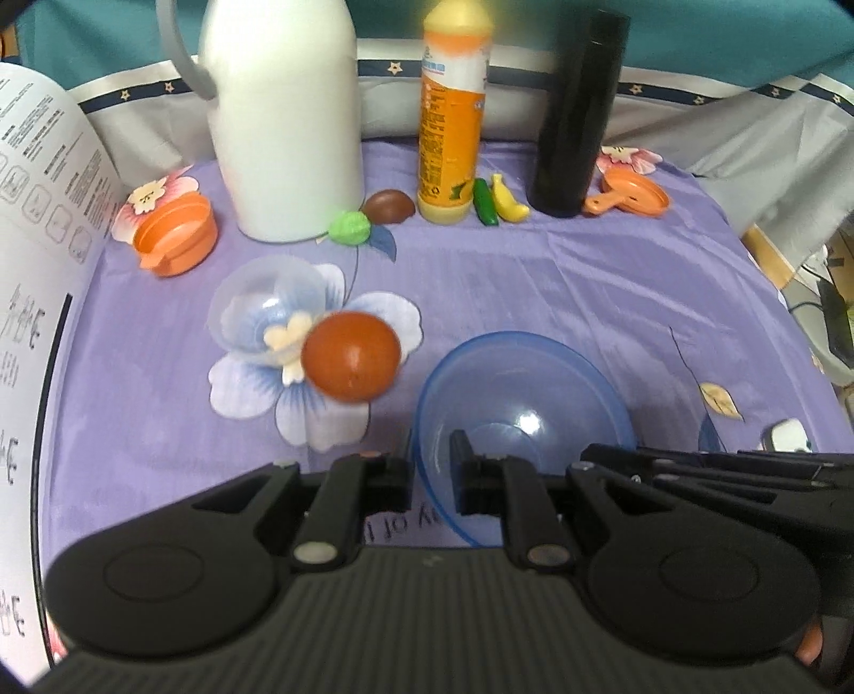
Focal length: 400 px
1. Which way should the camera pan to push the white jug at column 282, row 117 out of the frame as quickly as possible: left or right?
right
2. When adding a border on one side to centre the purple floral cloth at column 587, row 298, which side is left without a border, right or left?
left
